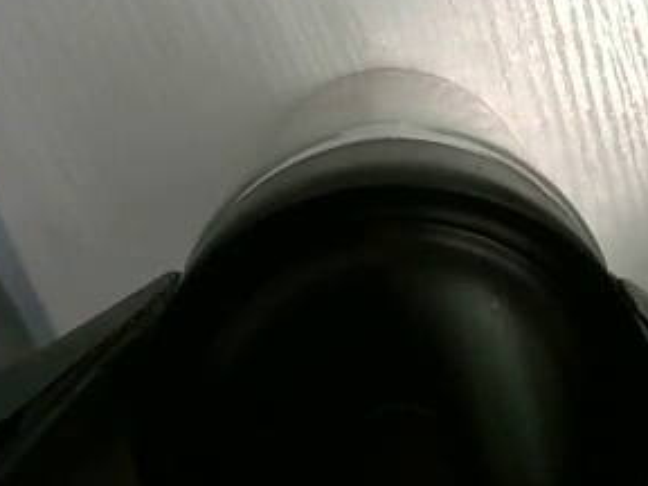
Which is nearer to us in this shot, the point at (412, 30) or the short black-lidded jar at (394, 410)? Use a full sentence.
Of the point at (412, 30) and the short black-lidded jar at (394, 410), the one in front from the camera's view is the short black-lidded jar at (394, 410).
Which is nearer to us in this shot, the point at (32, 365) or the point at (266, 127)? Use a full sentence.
Of the point at (32, 365) and the point at (266, 127), the one in front from the camera's view is the point at (32, 365).
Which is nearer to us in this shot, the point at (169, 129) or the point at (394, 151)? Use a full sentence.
Of the point at (169, 129) and the point at (394, 151), the one in front from the camera's view is the point at (394, 151).
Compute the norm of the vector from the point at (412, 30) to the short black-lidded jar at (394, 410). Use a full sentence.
The direct distance between the point at (412, 30) and the short black-lidded jar at (394, 410) works out to 0.124 metres.
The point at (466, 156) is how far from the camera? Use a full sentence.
The point at (466, 156) appears at a camera distance of 0.102 metres.
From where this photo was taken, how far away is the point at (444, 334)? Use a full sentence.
The point at (444, 334) has a depth from the camera of 0.087 metres.
